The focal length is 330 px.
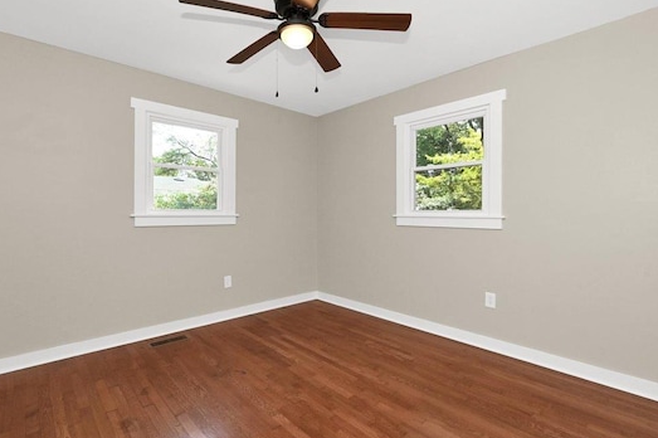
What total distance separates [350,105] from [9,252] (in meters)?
3.75

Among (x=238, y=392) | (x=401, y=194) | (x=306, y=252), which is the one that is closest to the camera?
(x=238, y=392)

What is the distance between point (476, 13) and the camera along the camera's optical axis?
2.40 metres

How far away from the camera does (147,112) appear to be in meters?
3.17

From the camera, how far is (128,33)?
2513 millimetres

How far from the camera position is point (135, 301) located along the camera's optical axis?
3064 millimetres

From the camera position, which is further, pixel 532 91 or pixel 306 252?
pixel 306 252

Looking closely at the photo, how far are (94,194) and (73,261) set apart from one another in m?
0.61

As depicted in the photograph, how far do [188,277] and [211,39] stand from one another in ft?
7.54

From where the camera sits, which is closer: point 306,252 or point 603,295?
point 603,295

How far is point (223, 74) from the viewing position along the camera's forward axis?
10.8ft

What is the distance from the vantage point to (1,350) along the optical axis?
237cm

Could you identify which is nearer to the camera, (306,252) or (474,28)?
(474,28)

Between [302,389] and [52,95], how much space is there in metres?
3.08

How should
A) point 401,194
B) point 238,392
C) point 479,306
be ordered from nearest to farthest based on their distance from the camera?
point 238,392, point 479,306, point 401,194

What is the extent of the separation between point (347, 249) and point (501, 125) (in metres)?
2.21

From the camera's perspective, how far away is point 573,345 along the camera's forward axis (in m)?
2.68

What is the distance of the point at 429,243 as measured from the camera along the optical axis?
3.53 m

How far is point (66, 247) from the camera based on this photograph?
2675 millimetres

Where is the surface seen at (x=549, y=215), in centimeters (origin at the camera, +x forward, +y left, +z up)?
(280, -176, 2)

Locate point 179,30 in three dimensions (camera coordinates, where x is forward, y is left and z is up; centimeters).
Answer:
(251, 117, 146)

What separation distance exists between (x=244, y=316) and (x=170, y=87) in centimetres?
265

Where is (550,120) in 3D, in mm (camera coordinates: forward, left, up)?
(2788, -1763, 791)
